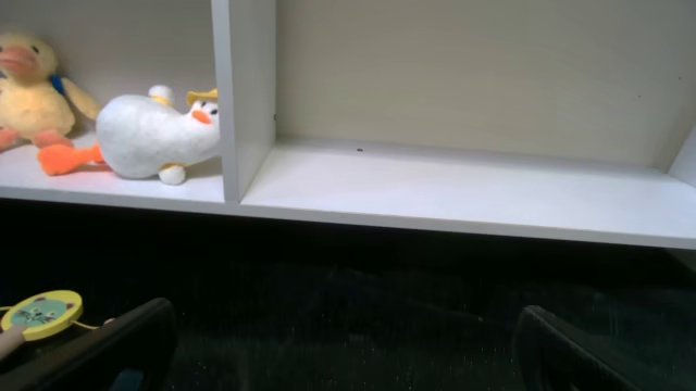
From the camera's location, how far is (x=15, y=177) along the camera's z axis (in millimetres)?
361

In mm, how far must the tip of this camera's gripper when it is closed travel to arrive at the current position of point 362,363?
244

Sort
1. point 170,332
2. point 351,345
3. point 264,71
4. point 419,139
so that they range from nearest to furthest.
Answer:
point 170,332, point 351,345, point 264,71, point 419,139

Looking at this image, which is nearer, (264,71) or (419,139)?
(264,71)

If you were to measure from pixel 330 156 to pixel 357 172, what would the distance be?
0.172 feet

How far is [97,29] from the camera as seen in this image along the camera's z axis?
44.7 centimetres

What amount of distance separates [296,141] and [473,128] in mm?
253

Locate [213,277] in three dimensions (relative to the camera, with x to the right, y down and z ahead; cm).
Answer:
(-14.6, 8.5, 38.5)

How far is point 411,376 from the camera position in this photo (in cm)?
30.4

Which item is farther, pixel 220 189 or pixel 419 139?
pixel 419 139

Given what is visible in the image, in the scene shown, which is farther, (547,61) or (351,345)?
(547,61)

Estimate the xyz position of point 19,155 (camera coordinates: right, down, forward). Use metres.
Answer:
(-0.375, -0.049, 0.401)

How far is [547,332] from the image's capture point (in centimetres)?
8.3

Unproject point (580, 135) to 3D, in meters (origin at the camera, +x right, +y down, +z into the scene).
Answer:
(0.334, -0.092, 0.508)

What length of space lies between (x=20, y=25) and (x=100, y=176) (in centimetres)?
25.6

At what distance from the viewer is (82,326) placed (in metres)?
0.295

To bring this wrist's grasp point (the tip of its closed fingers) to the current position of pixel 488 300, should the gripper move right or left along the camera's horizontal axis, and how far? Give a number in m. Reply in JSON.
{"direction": "right", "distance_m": 0.153}

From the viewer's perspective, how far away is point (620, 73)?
469mm

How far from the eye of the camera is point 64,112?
0.439 meters

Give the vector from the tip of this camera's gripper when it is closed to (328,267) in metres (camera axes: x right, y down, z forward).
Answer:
(-0.023, 0.051, 0.316)

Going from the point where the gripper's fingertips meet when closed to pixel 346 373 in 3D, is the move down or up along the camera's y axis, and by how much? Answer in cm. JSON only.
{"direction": "down", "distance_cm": 12.0}

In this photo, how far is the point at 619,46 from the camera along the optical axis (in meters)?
0.454

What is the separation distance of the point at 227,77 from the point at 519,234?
0.310m

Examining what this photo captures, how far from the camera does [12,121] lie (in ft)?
1.336

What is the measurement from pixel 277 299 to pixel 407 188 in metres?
0.183

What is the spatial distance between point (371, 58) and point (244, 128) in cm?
21.7

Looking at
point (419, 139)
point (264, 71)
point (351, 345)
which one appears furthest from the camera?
point (419, 139)
